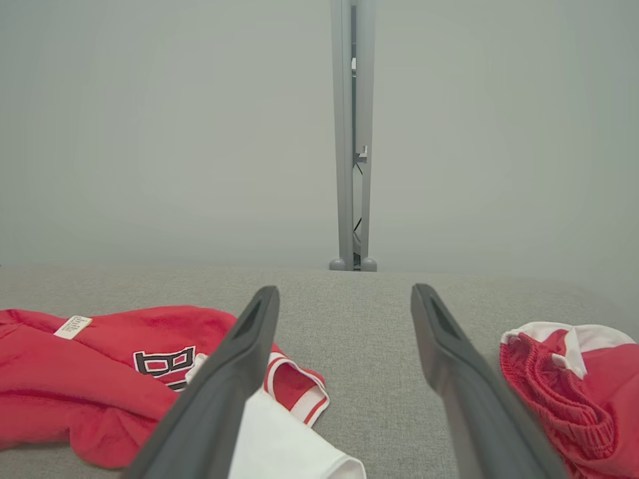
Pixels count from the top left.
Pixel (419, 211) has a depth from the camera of 29 in.
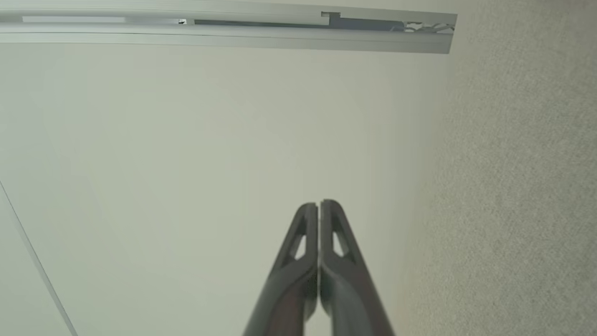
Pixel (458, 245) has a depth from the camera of 12 in.
